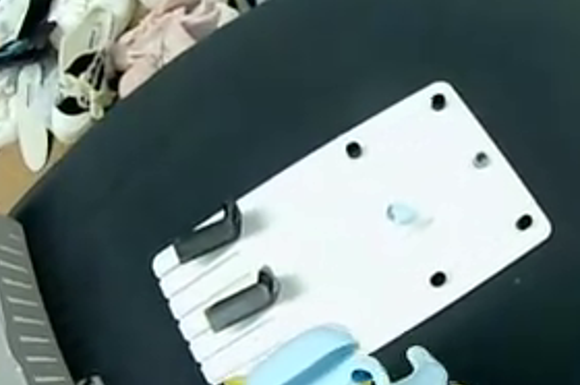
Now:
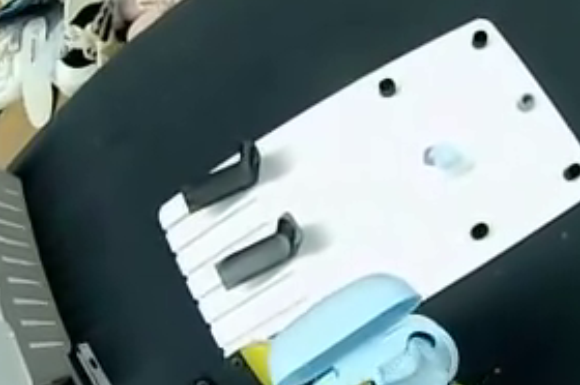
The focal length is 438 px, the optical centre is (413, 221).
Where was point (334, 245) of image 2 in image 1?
[308, 293]
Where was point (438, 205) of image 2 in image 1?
[399, 257]
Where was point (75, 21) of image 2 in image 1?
[69, 70]
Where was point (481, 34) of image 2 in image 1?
[439, 96]
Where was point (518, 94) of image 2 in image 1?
[473, 152]
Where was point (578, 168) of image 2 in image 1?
[529, 219]
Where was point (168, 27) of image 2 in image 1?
[157, 88]
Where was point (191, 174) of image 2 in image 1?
[181, 228]
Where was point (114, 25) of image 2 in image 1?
[107, 75]
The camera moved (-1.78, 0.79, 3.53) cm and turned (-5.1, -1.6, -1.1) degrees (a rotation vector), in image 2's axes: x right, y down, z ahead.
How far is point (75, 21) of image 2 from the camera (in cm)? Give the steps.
Match in image 1: (69, 70)
Lens distortion: too large to triangulate
Depth ≈ 48.8 cm
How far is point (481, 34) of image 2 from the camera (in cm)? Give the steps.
Match in image 1: (439, 96)
Lens distortion: too large to triangulate
Depth ≈ 30.5 cm
